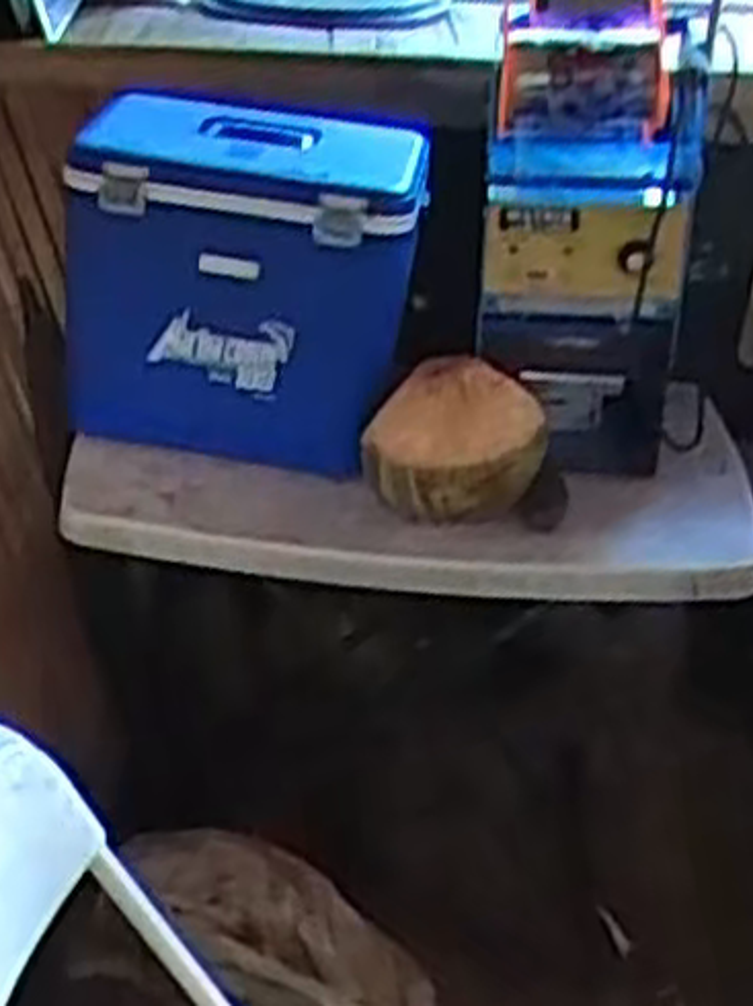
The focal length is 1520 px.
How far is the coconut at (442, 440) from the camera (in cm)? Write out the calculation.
Edge pixels: (360, 440), (548, 438)
True span ≈ 19.3 cm
Span in pixels = √((548 − 360)² + (440 − 438)²) = 188 px
Distance from the camera = focal length × true span ÷ span in pixels = 1520 × 19.3 ÷ 188 = 156.0 cm
